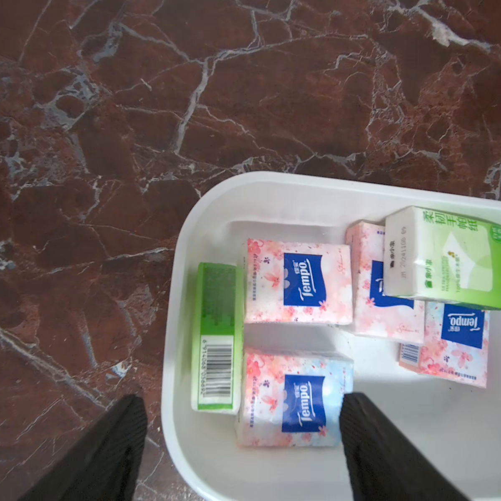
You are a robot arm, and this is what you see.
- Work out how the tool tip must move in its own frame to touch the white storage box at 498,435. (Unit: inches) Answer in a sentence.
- It's 6.7 inches to the right, 3.9 inches down and 2.0 inches forward.
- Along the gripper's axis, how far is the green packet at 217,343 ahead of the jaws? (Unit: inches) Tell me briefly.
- 2.1 inches more.
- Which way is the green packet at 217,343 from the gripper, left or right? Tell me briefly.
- Left, as far as I can tell.
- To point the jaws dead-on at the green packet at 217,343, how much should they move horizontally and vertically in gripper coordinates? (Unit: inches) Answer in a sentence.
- The alignment correction needed for the green packet at 217,343 in the gripper's own frame is 0.5 inches to the left and 1.0 inches down.
